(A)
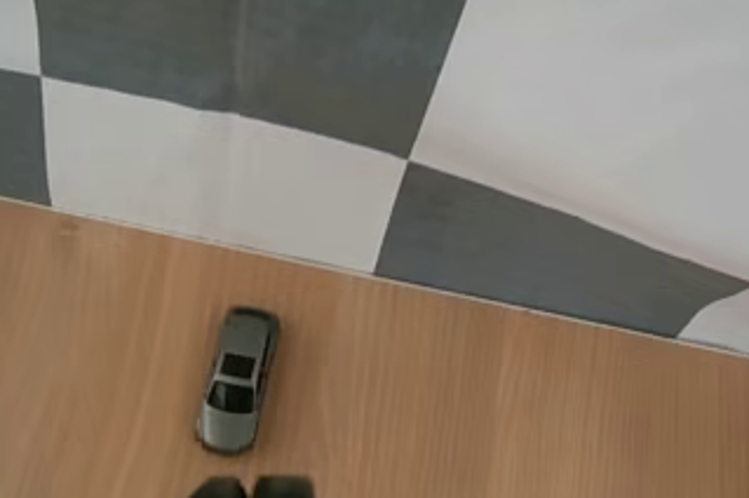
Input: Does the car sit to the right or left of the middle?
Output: Left
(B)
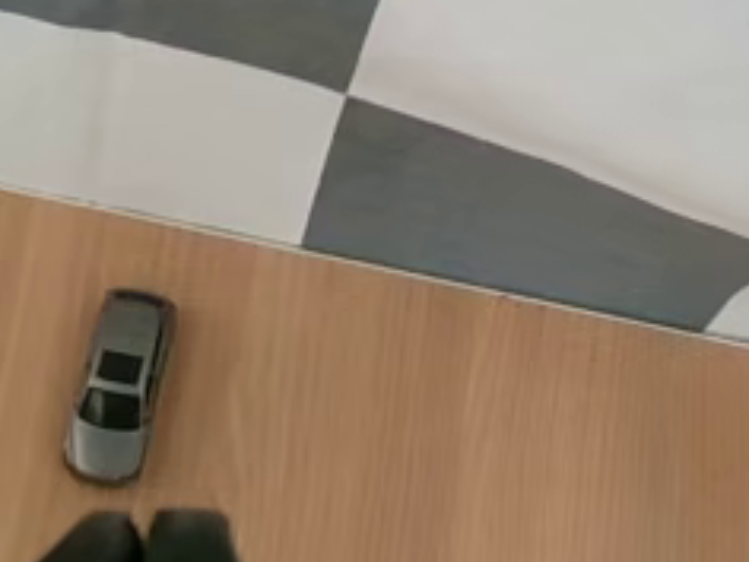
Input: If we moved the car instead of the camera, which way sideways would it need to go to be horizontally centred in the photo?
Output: Right
